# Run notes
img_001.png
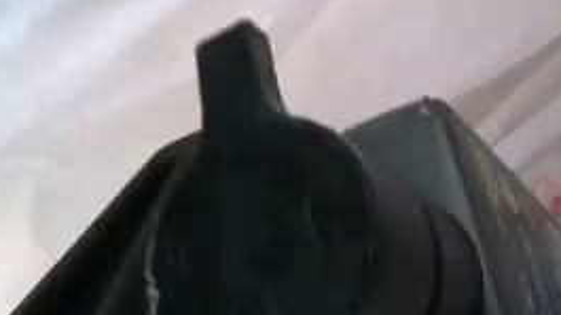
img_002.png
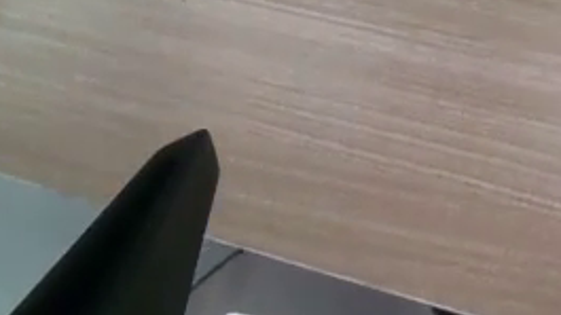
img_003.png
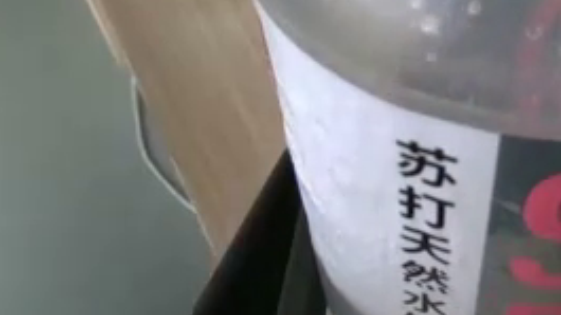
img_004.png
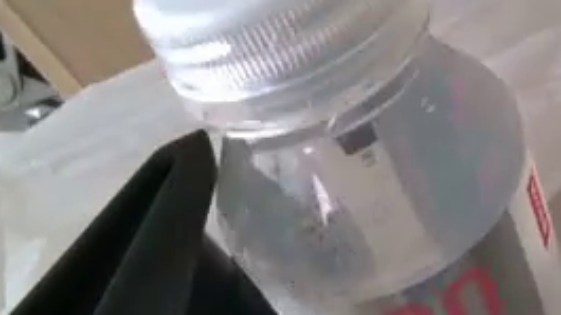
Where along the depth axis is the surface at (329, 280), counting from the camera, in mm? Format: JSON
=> {"value_mm": 115}
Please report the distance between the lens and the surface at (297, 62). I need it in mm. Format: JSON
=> {"value_mm": 96}
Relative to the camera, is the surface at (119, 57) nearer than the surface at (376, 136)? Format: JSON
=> {"value": false}
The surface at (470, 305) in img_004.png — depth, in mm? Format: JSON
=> {"value_mm": 120}
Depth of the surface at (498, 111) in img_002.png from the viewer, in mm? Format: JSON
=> {"value_mm": 342}
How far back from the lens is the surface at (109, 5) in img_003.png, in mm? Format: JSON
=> {"value_mm": 580}
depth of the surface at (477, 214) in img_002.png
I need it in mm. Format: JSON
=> {"value_mm": 340}
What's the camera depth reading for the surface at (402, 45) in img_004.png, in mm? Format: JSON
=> {"value_mm": 99}
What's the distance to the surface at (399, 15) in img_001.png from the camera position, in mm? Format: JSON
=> {"value_mm": 179}
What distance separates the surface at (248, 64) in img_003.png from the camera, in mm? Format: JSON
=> {"value_mm": 536}
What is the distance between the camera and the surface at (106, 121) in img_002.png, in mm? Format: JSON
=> {"value_mm": 434}
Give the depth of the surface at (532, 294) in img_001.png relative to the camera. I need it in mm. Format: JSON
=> {"value_mm": 105}
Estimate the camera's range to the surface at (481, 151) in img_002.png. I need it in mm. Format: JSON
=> {"value_mm": 343}
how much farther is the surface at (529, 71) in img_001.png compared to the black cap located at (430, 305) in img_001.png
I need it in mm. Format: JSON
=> {"value_mm": 113}
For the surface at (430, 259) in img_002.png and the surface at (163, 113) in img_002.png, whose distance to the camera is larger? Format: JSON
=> {"value": "surface at (163, 113) in img_002.png"}
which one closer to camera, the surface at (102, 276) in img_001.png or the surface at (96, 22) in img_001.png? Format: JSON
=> {"value": "surface at (102, 276) in img_001.png"}
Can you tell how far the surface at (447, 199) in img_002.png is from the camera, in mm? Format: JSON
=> {"value_mm": 347}
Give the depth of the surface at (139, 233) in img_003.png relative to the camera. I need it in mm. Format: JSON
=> {"value_mm": 1296}
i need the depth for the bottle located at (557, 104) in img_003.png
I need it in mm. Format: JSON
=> {"value_mm": 52}
